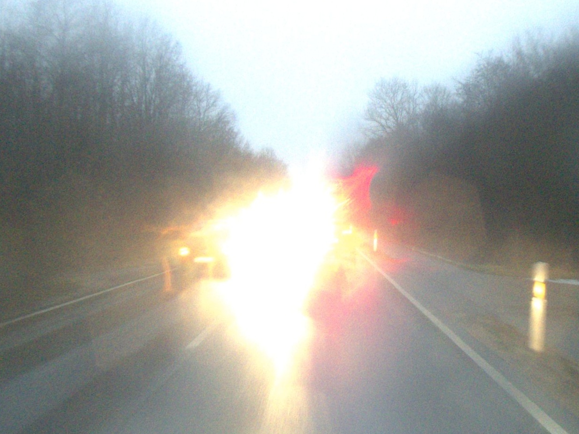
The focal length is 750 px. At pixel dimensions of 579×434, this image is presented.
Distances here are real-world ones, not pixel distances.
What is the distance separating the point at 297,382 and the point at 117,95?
3741cm

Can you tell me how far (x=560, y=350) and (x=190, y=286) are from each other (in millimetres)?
14031

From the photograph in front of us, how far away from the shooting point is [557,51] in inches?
1054

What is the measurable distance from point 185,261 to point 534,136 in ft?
67.8

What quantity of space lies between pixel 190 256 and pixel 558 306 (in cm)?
1452

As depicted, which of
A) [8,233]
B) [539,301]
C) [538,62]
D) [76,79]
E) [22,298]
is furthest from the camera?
[8,233]

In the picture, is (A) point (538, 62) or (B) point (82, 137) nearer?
(A) point (538, 62)

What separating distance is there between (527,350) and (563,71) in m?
18.8

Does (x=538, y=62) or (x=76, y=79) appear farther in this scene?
(x=76, y=79)

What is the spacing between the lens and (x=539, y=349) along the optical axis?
9.17 m

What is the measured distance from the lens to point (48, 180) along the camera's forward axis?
32.7m

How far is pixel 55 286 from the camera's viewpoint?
20.3m

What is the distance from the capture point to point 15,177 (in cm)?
3534

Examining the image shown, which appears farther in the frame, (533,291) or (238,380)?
(533,291)

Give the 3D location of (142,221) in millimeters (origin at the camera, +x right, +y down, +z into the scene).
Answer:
(-8229, 245, 43046)

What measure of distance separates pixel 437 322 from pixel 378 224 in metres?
27.1

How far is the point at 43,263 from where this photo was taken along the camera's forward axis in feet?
126

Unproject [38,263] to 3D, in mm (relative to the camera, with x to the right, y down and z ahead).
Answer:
(-12486, 2190, 38594)

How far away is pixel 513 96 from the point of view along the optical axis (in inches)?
1198

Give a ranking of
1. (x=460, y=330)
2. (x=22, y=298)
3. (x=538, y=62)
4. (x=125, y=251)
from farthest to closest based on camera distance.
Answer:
(x=125, y=251)
(x=538, y=62)
(x=22, y=298)
(x=460, y=330)

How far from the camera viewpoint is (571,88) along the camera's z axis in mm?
27151

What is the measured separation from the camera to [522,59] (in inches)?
1180

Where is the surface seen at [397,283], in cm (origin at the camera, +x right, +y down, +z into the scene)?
(265, 156, 1835)
